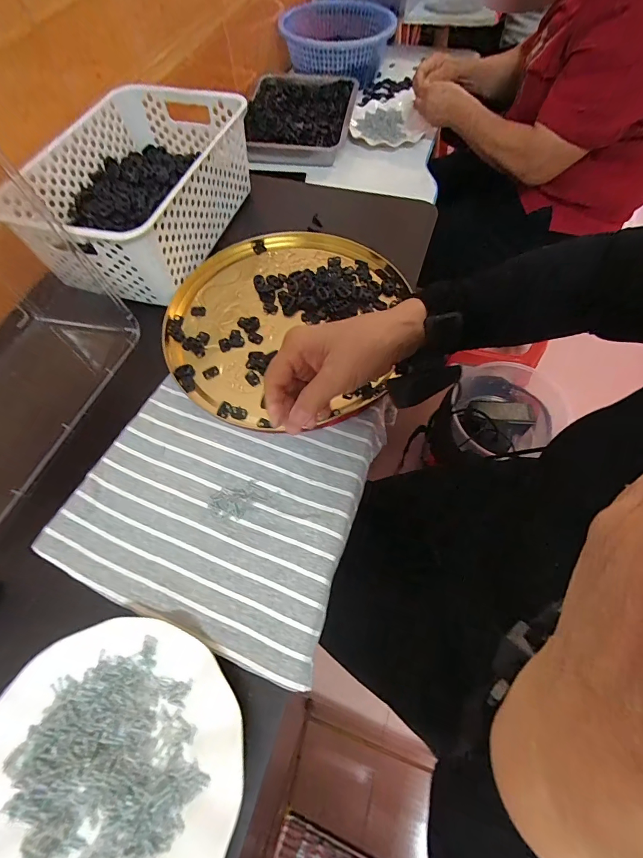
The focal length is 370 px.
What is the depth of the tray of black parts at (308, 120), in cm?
85.1
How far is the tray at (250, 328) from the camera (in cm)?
45.6
